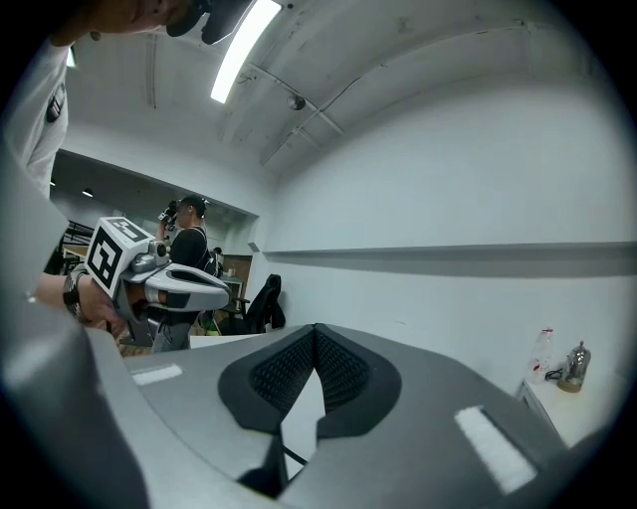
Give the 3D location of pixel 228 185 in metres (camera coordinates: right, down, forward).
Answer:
(-1.569, -1.165, 2.310)

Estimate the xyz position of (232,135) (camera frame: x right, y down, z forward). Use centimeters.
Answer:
(-147.0, -200.8, 201.8)

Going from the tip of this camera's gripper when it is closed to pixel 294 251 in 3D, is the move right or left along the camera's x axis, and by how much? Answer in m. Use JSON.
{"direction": "left", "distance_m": 0.277}

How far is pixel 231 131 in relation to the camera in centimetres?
192.6

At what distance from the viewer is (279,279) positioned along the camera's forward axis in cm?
179.2

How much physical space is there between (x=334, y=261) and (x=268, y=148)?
252.3 centimetres

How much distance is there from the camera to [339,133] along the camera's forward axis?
5.597ft

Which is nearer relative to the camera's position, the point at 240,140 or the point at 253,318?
the point at 253,318

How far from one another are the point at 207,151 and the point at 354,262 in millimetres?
3000

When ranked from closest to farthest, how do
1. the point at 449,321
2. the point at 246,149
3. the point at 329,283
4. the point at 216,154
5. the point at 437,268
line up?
the point at 449,321
the point at 437,268
the point at 329,283
the point at 216,154
the point at 246,149

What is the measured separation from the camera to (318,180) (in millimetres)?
1793

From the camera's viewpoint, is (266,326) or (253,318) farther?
(266,326)

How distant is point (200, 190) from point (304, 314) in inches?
98.54

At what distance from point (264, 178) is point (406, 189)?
2.686m

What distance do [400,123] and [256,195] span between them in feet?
8.297

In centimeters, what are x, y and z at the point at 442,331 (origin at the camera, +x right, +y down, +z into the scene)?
(75.4, 48.6, 68.1)

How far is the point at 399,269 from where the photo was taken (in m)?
0.996

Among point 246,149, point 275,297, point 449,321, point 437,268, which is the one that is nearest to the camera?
point 449,321

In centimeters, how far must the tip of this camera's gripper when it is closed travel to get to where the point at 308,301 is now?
161.6

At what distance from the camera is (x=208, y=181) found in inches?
81.86

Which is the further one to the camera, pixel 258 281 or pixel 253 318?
pixel 258 281

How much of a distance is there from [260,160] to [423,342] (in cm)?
359.0

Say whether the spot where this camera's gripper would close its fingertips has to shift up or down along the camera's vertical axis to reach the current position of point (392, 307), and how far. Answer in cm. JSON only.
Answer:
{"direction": "down", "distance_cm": 35.0}

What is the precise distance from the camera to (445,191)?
2.383 ft

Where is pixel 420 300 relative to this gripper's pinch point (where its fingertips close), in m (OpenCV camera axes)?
(0.680, 0.272, 0.731)

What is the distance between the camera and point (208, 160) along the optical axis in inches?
80.06

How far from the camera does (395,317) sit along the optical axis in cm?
92.5
